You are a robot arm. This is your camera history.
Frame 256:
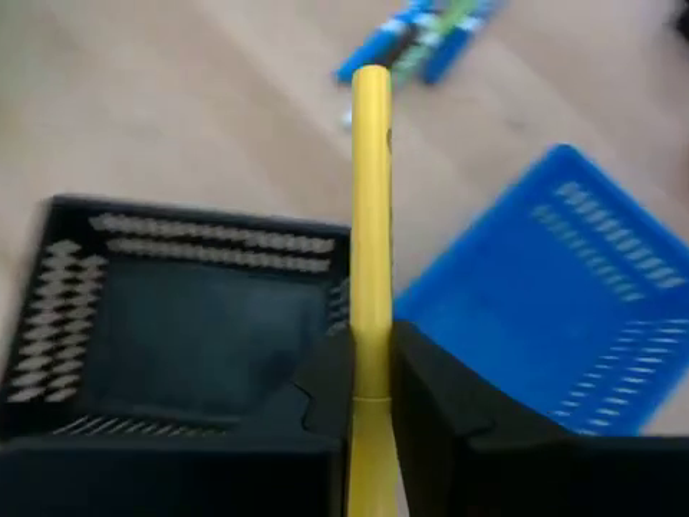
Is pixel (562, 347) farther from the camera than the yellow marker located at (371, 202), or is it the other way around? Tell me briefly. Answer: Pixel (562, 347), I'd say.
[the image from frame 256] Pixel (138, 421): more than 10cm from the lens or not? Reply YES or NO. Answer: YES
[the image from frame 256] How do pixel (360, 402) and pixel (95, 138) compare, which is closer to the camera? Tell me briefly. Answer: Pixel (360, 402).
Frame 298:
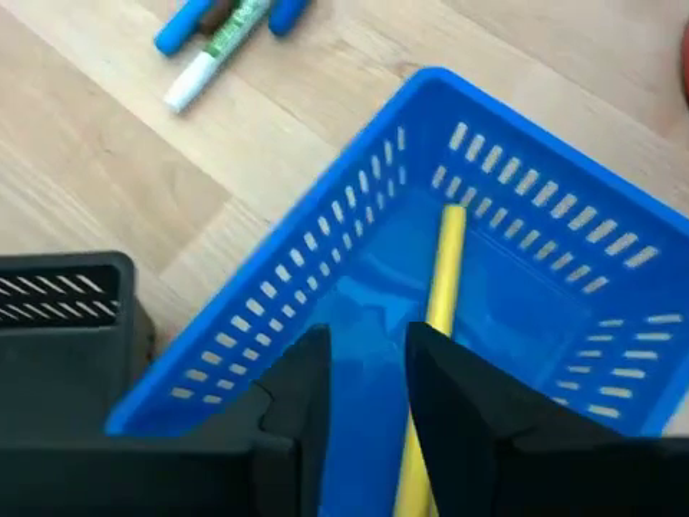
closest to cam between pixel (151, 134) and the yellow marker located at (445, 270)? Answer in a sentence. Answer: The nearer one is the yellow marker located at (445, 270).
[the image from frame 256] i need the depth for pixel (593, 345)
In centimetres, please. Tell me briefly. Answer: Somewhere near 27.2cm.
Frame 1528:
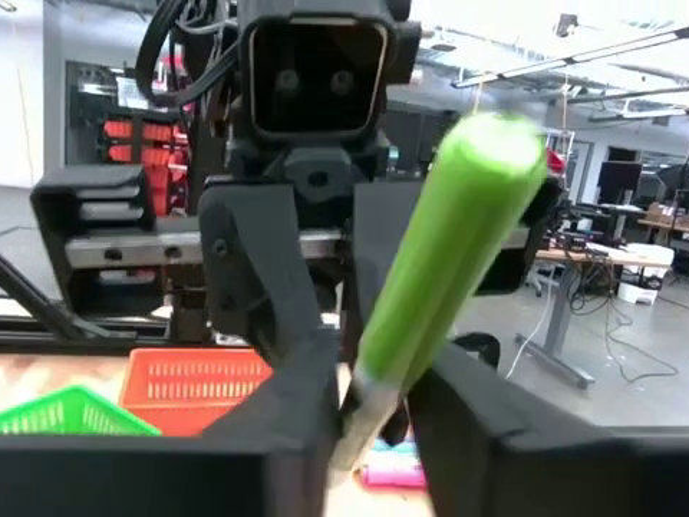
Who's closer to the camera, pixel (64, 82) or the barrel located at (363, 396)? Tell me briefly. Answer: The barrel located at (363, 396), by the look of it.
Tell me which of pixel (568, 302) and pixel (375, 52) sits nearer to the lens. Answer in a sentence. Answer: The closer one is pixel (375, 52).
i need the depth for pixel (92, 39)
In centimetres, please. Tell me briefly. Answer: Around 437.4cm.
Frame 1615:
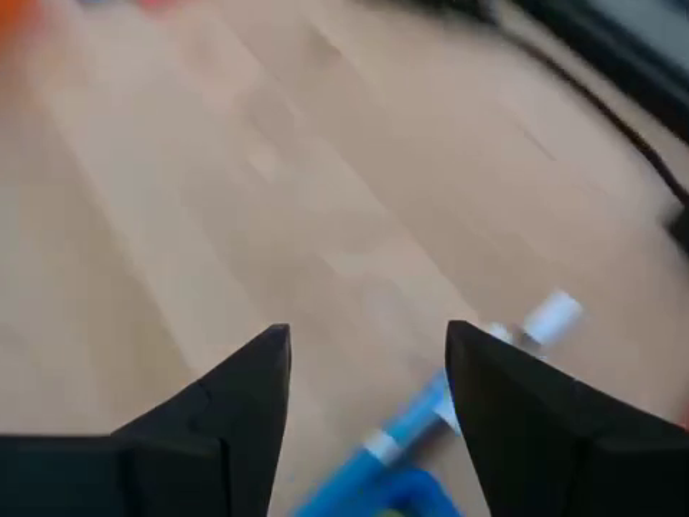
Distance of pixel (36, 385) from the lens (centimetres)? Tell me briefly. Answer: Around 24.8cm.
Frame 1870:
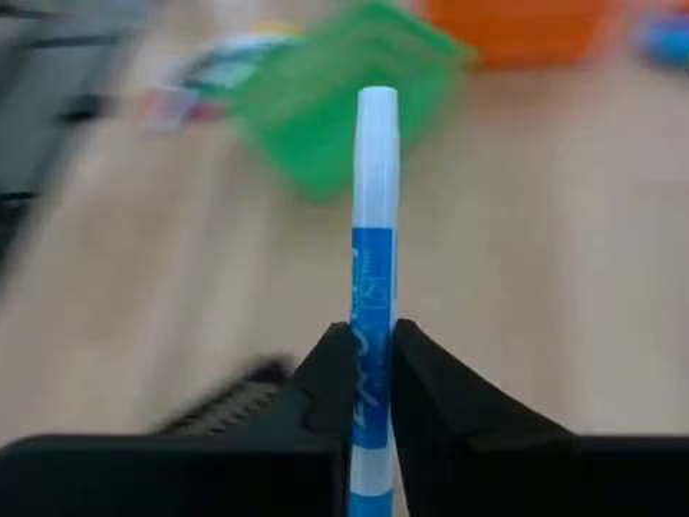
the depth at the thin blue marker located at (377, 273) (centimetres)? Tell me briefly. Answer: Around 9.7cm.
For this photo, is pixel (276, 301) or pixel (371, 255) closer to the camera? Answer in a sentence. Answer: Pixel (371, 255) is closest.
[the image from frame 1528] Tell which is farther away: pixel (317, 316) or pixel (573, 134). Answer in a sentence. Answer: The farther one is pixel (573, 134).
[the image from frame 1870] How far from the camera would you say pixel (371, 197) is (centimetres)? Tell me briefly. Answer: Approximately 9.9cm.
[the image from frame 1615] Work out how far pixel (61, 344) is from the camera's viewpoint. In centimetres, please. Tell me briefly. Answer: Looks like 25.7cm.
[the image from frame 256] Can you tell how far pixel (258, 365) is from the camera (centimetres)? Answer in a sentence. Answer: That's 24.6cm.
